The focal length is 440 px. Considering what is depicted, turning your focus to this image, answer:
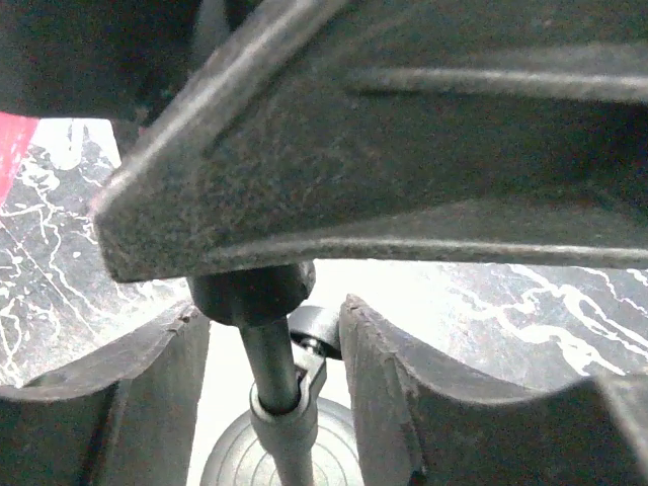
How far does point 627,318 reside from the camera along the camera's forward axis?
1.083ft

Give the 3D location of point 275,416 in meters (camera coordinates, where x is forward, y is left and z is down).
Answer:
(0.126, 0.014, 0.050)

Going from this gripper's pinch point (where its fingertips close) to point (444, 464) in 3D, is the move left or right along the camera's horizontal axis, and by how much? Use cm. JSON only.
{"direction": "right", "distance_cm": 3.3}

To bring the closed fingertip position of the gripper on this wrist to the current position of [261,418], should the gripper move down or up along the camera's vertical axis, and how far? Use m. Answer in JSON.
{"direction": "down", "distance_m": 0.032}

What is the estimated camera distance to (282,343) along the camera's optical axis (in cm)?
10.2

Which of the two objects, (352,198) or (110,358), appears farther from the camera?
(110,358)

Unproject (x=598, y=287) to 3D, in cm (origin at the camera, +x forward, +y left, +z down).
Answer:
(34.6, -20.4, 3.3)

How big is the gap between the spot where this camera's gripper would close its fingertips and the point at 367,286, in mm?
194

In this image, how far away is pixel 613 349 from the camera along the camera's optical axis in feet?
1.031

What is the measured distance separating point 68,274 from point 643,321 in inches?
16.87

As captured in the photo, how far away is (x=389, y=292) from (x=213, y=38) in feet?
0.939

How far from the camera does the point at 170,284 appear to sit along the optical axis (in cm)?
32.8

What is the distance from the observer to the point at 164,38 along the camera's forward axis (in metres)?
0.060

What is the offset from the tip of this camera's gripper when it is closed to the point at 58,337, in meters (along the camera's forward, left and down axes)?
(0.146, 0.173, 0.049)

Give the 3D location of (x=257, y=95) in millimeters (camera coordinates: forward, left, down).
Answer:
(45, 7, -15)

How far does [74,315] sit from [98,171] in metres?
0.158

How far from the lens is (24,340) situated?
291mm

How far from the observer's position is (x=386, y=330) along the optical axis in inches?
4.21

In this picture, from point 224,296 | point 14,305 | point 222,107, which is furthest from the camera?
point 14,305

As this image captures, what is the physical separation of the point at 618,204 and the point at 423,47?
4.2cm

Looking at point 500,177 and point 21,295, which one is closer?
point 500,177

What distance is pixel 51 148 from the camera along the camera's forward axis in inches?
16.53

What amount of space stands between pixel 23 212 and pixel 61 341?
0.483ft

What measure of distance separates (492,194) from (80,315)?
1.053ft

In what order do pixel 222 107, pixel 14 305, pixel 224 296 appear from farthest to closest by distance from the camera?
pixel 14 305, pixel 224 296, pixel 222 107

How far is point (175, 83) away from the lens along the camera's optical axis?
0.211 feet

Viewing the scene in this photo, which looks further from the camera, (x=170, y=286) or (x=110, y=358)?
(x=170, y=286)
